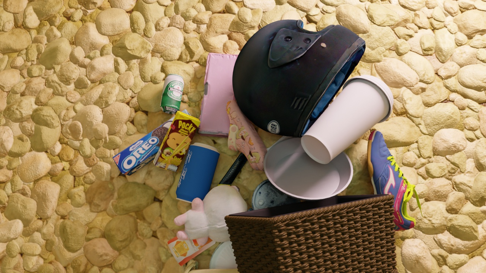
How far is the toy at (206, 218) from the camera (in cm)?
81.8
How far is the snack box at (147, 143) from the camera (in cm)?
91.0
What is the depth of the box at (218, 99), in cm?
93.8
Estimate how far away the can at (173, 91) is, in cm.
93.9
